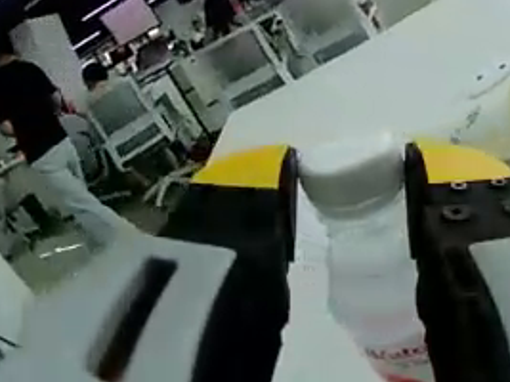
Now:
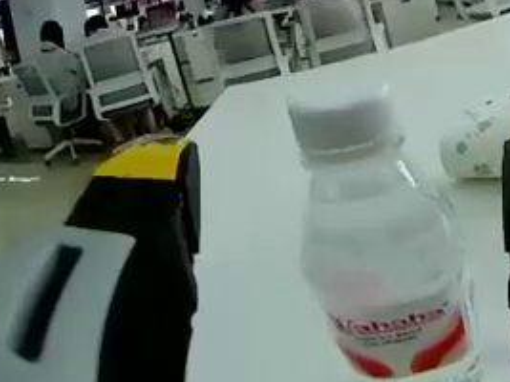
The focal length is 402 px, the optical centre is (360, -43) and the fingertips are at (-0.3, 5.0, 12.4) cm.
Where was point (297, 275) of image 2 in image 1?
[329, 317]
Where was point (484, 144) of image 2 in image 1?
[477, 133]
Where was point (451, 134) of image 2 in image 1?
[445, 127]
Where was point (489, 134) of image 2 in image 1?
[480, 123]
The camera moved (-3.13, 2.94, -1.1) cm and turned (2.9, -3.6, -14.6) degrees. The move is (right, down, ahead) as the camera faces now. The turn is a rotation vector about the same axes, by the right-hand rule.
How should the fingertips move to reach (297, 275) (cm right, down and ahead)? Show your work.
Match in image 1: (329, 317)
Lens distortion: too large to triangulate
Estimated depth ≈ 23.3 cm
Right of the camera ≈ -4.8 cm
Down from the camera ≈ 24.3 cm
Offset = (right, down, depth) - fingertips = (-4.8, 24.3, 23.3) - (-0.3, 5.0, 12.4) = (-4.5, 19.3, 10.9) cm
If I closed now, would that point be between the fingertips? no
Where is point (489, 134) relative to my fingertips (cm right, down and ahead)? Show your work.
Match in image 1: (480, 123)
Lens distortion: noticeable, but triangulation still works here
Without the rotation = (480, 123) rotated by (-2.9, 3.6, 14.6) degrees = (460, 180)
Disparity in y = 180 - 134 = 46 px
Pixels from centre = 180 - (-43) = 223 px
Depth = (focal length * move down - pixels from centre * move ahead) / disparity = (402 * 2.94 - 223 * (-1.1)) / 46 = (1181.88 - (-245.3)) / 46 = 1427.18 / 46 = 31.0 cm
Right of the camera ≈ 11.2 cm
Down from the camera ≈ 15.2 cm
Offset = (right, down, depth) - fingertips = (11.2, 15.2, 31.0) - (-0.3, 5.0, 12.4) = (11.5, 10.2, 18.6) cm
If I closed now, would that point be between the fingertips? no
